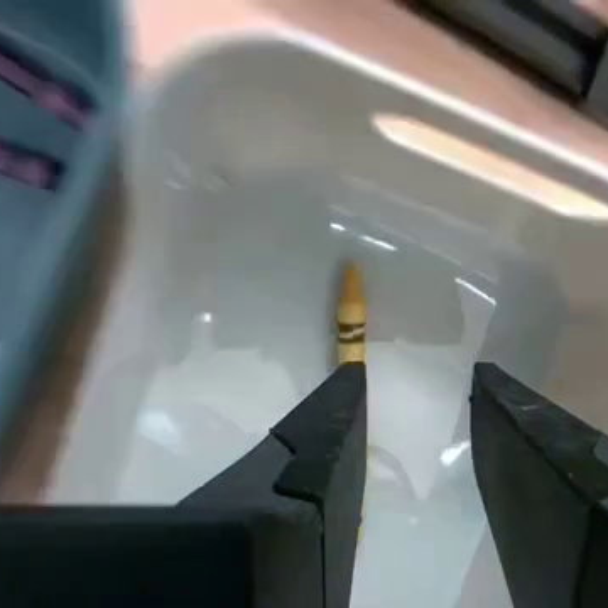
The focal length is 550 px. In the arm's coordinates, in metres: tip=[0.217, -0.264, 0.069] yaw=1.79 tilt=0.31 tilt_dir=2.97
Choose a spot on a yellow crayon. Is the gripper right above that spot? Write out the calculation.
Yellow crayon: at (348, 316)
Where the gripper would land: (385, 340)
Offset right in the image: about -0.012 m
Offset up in the image: about 0.009 m
Image right, in the arm's axes = (cos(yaw), sin(yaw)) = (cos(1.79), sin(1.79)) = (-0.217, 0.976)
Image up, in the arm's axes = (-sin(yaw), cos(yaw)) = (-0.976, -0.217)
Move = offset right * image right + offset up * image up = -0.012 * (-0.217, 0.976) + 0.009 * (-0.976, -0.217) = (-0.006, -0.014) m
Target = tip + move = (0.217, -0.264) + (-0.006, -0.014) = (0.211, -0.278) m
Length of the move = sqrt((-0.006)^2 + (-0.014)^2) = 0.015 m
Lined up (within 0.02 m)? 0.015 < 0.02, so yes
